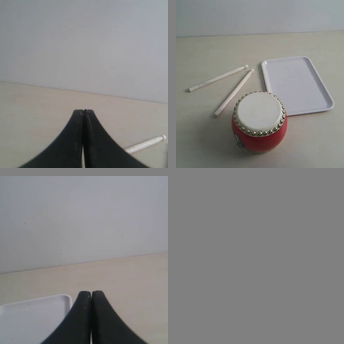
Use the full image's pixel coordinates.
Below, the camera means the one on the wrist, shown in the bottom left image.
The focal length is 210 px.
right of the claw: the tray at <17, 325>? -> no
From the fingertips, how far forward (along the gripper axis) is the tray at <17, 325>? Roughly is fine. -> 0.27 m
